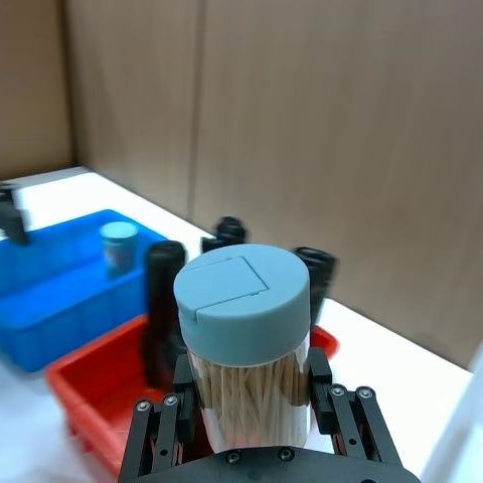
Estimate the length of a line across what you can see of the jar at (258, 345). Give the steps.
Physical span ≈ 4.0 cm
Edges: (188, 351), (308, 342)
Apparent span = √((308 - 188)² + (351 - 342)²) = 120 px
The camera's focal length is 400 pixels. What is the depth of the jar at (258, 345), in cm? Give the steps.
Depth = focal length × physical span / apparent span = 400 × 4.0 / 120 = 13.3 cm
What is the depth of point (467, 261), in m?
0.466
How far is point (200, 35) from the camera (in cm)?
60.8
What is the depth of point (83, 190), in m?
0.836
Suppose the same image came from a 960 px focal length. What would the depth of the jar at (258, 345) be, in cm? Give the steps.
Depth = focal length × physical span / apparent span = 960 × 4.0 / 120 = 32.0 cm
